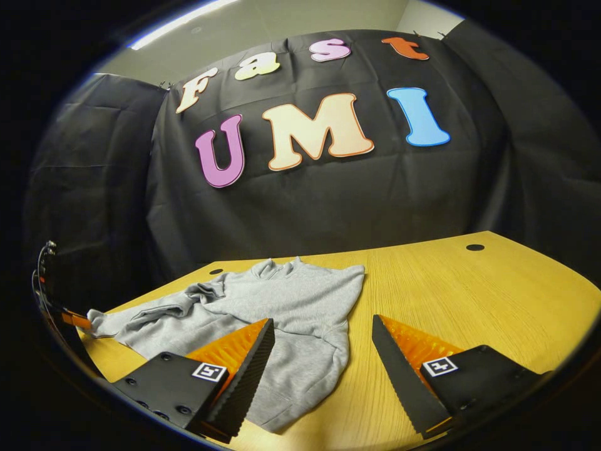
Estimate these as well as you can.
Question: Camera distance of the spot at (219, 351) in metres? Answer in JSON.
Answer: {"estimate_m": 0.088}

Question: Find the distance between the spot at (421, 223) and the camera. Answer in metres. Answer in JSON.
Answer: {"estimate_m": 0.578}

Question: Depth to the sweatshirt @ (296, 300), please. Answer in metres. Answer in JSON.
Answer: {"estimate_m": 0.346}

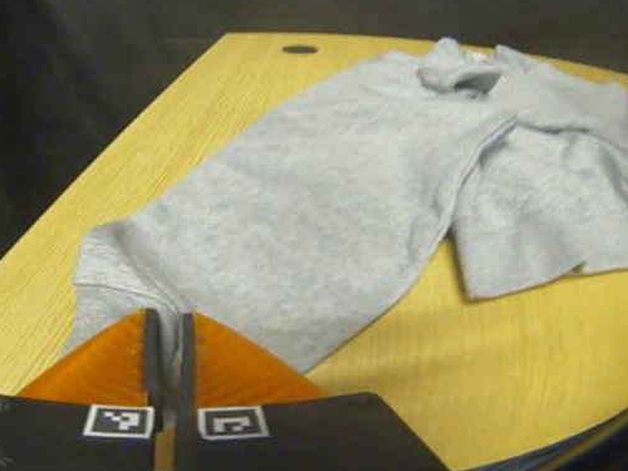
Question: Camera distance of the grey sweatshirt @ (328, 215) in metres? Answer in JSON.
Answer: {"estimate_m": 0.242}

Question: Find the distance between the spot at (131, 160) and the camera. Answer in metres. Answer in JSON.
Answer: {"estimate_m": 0.292}

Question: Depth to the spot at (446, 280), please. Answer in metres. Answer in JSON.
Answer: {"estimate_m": 0.227}

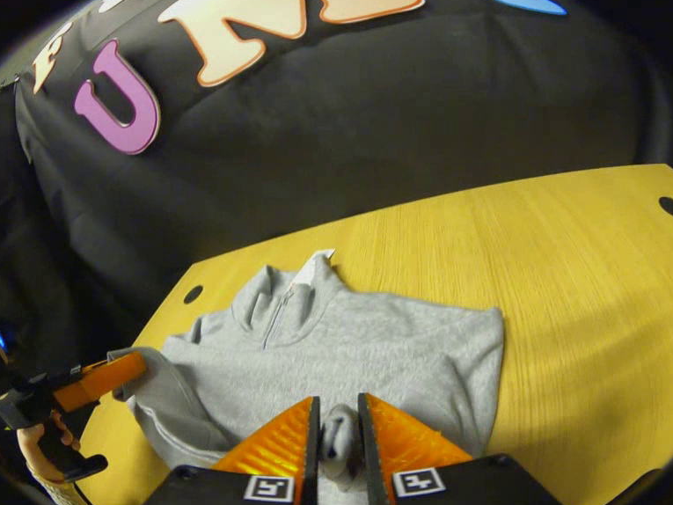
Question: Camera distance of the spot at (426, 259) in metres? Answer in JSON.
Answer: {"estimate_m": 0.334}

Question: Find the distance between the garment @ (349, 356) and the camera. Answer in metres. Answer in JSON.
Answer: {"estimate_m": 0.242}

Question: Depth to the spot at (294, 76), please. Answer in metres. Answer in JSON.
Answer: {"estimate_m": 0.341}

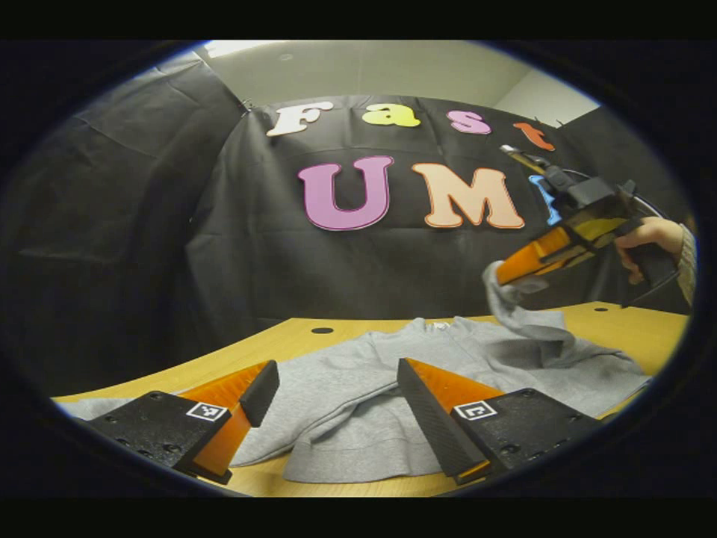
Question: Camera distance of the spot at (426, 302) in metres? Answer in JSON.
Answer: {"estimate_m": 0.739}

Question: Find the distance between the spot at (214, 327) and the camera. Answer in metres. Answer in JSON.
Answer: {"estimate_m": 0.714}

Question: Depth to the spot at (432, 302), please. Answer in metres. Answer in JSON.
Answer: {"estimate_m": 0.734}

